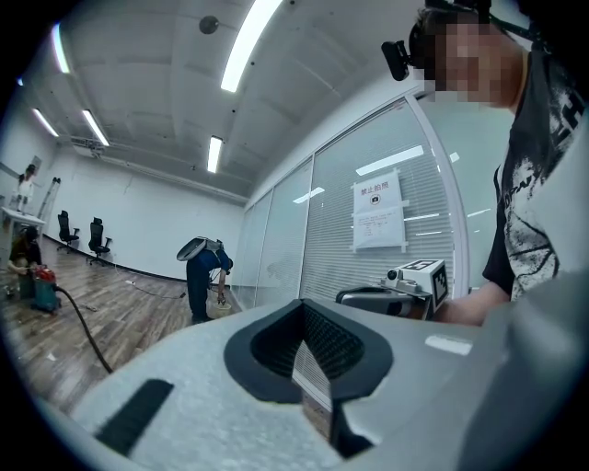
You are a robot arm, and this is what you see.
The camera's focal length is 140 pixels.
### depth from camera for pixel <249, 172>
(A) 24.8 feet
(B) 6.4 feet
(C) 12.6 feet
C

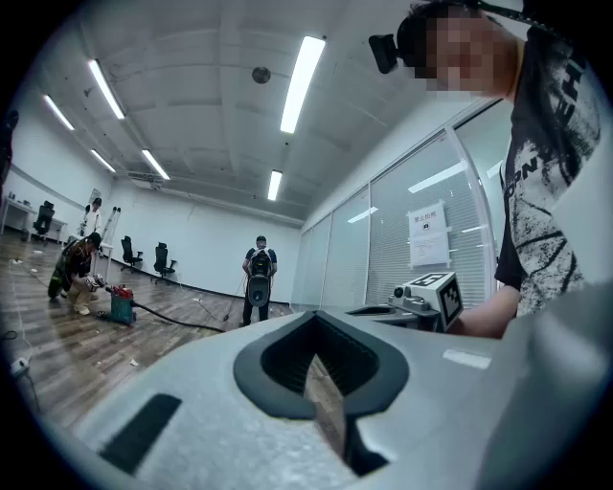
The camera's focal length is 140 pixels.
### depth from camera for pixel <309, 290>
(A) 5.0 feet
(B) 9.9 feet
B

